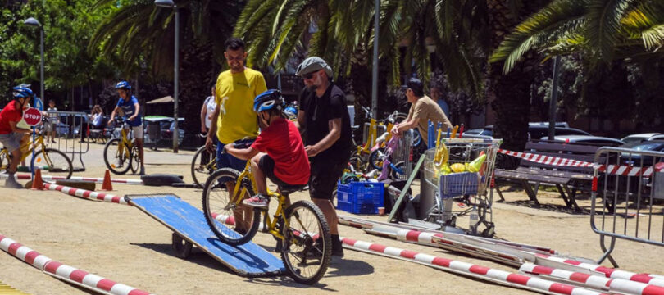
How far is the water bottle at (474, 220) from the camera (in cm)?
946.1
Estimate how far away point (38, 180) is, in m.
12.91
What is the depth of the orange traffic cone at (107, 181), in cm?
1350.4
